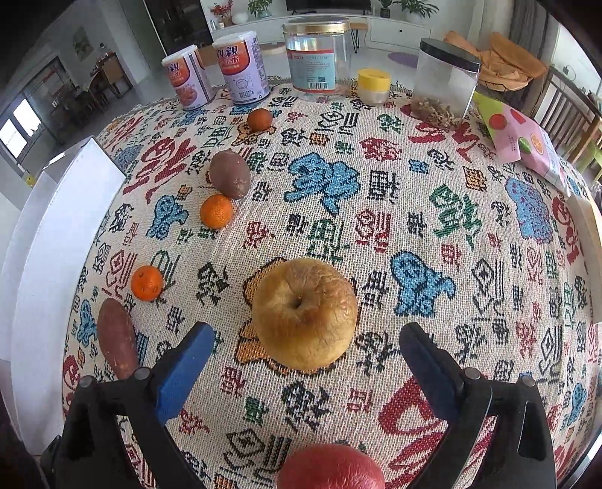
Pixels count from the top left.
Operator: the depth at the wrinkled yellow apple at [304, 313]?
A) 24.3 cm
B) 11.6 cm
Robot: B) 11.6 cm
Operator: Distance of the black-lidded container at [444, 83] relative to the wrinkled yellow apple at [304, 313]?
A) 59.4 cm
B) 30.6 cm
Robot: B) 30.6 cm
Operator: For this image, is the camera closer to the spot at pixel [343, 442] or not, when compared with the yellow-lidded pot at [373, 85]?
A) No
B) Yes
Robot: B) Yes
